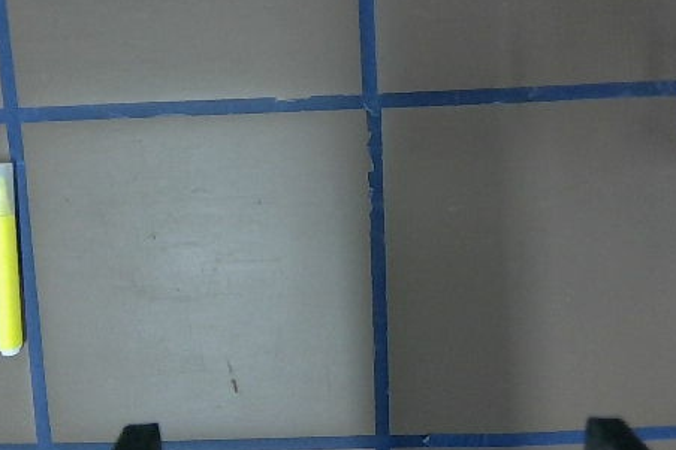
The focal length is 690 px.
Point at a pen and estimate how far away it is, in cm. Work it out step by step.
Location: (0, 172)
Edge pixels: (0, 163), (11, 354)
Apparent span = sqrt((11 - 0)^2 + (354 - 163)^2) = 191 px
Actual span: about 13.1 cm
Depth = focal length * actual span / apparent span = 690 * 13.1 / 191 = 47.3 cm
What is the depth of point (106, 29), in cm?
45.4
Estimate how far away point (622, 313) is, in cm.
47.4
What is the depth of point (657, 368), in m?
0.478
